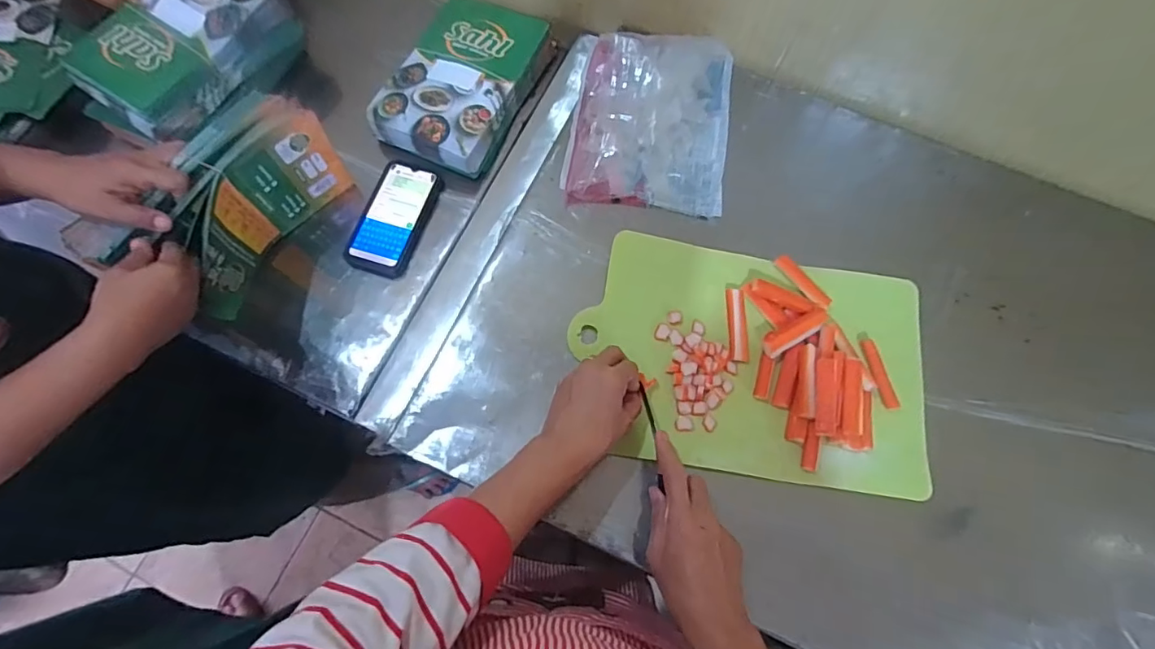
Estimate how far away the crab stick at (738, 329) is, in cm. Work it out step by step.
Opposite edges: (734, 287), (740, 362)
Physical size parallel to the image plane: about 8.1 cm
Size in the image = sqrt((740 - 734)^2 + (362 - 287)^2) = 75 px
Focal length: about 520 px
Depth = focal length * physical size / size in the image = 520 * 8.1 / 75 = 56.2 cm
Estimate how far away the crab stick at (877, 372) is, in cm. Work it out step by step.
Opposite edges: (863, 334), (894, 409)
Physical size parallel to the image plane: about 8.5 cm
Size in the image = sqrt((894 - 863)^2 + (409 - 334)^2) = 81 px
Depth = focal length * physical size / size in the image = 520 * 8.5 / 81 = 54.6 cm
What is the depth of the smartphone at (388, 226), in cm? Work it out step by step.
Opposite edges: (417, 166), (369, 272)
Physical size parallel to the image plane: about 15.3 cm
Size in the image = sqrt((417 - 369)^2 + (272 - 166)^2) = 116 px
Depth = focal length * physical size / size in the image = 520 * 15.3 / 116 = 68.6 cm
